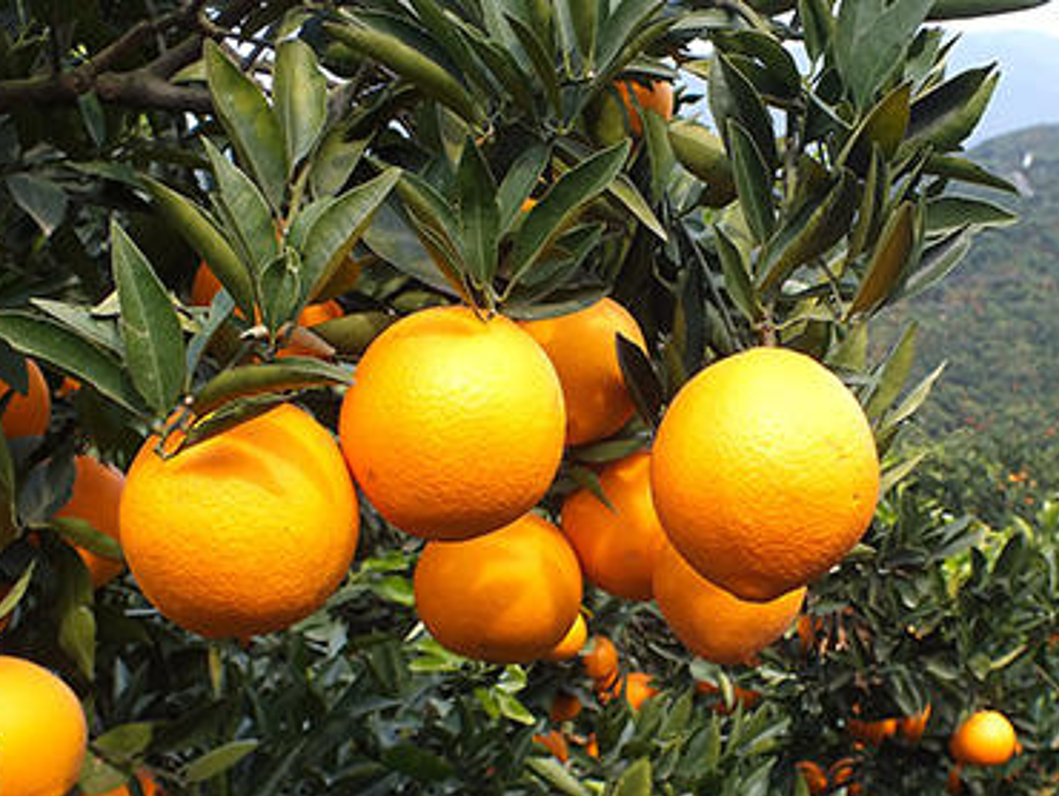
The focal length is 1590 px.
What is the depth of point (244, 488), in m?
0.535
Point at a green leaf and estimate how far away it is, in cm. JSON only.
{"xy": [52, 347], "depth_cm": 52.3}
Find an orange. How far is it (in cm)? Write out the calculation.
Location: (765, 473)
Edges: (751, 599), (777, 350)
Size in pixels = sqrt((777 - 751)**2 + (599 - 350)**2) = 250 px
Physical size ~ 8.8 cm
Depth = focal length * physical size / size in pixels = 1590 * 8.8 / 250 = 56.0 cm
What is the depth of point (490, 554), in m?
0.660
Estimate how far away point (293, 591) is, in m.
0.553
